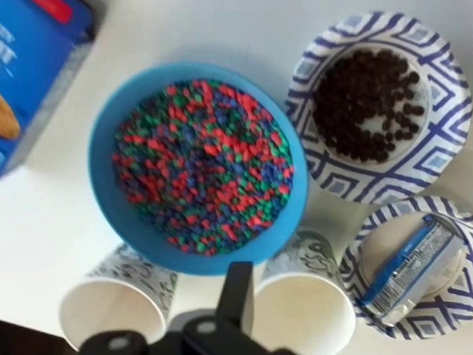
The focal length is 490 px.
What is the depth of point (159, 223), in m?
0.441
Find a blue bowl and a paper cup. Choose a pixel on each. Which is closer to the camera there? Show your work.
Blue bowl: pixel (137, 233), depth ≈ 42.7 cm
Paper cup: pixel (119, 297), depth ≈ 47.2 cm
Compare the depths: 42.7 < 47.2
Closer: blue bowl
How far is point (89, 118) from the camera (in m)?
0.439
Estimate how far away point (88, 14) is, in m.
0.379
